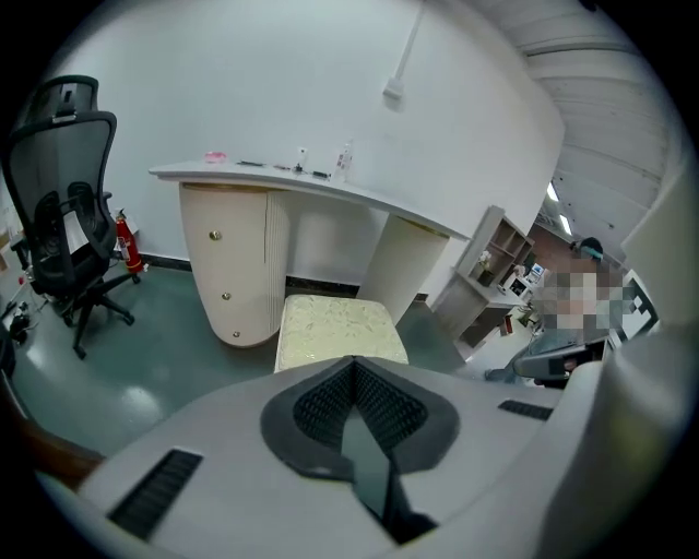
Input: Quick one: depth of pixel column 318, row 139, in inches?
Output: 24.6
Input: Which is farther out, pixel column 289, row 194 or pixel column 404, row 189?
Output: pixel column 404, row 189
Input: Looking from the camera, how much further away is pixel column 494, row 221 than pixel column 345, row 169, in inches?
Output: 8.3
